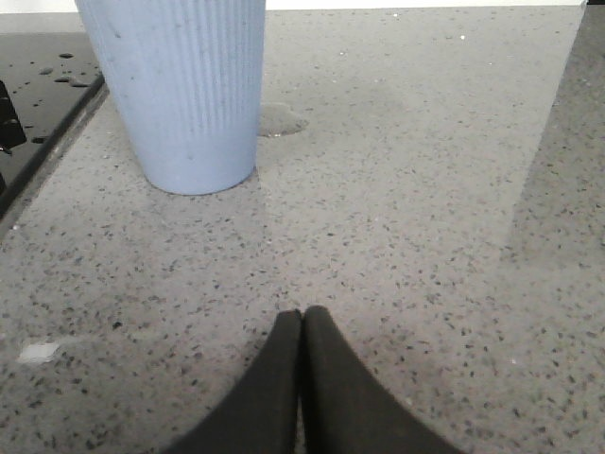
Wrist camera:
**distance the pale blue ribbed cup near x=181, y=90 and the small puddle near x=281, y=119**
4.5 inches

**Is the point at x=125, y=199 further away from the camera than the point at x=509, y=334?**
Yes

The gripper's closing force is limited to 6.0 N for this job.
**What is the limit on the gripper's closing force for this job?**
The closing force is limited to 6.0 N.

**Say which is more distant from the camera: the pale blue ribbed cup near x=181, y=90 or the small puddle near x=281, y=119.**
The small puddle

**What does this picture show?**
A pale blue, ribbed, tapered container stands on a speckled grey surface beside a dark area at the left, with dark gripper tips at the bottom edge.

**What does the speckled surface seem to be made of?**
Polished stone, such as granite

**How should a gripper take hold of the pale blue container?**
Close gently around its sides and keep it upright in case there is something inside.

